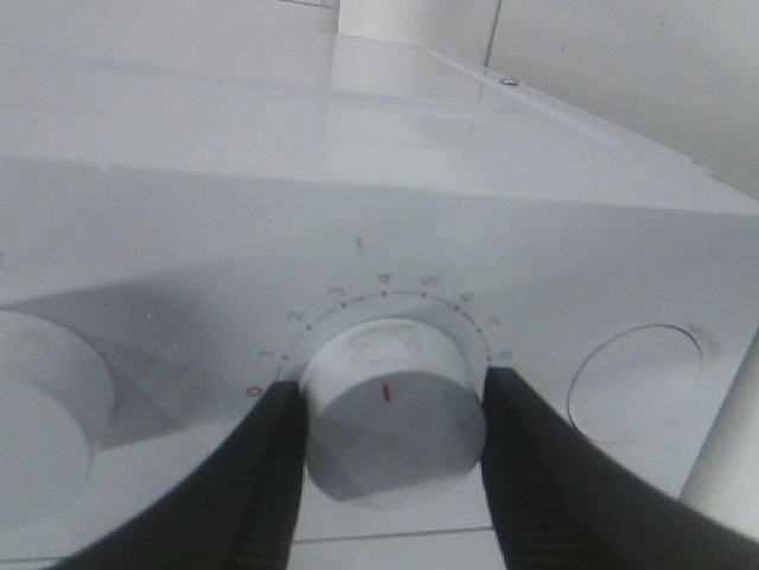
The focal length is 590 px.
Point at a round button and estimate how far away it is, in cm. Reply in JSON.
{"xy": [396, 430], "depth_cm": 11.1}
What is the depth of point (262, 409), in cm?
10.2
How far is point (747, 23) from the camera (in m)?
0.180
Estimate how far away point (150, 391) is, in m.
0.120
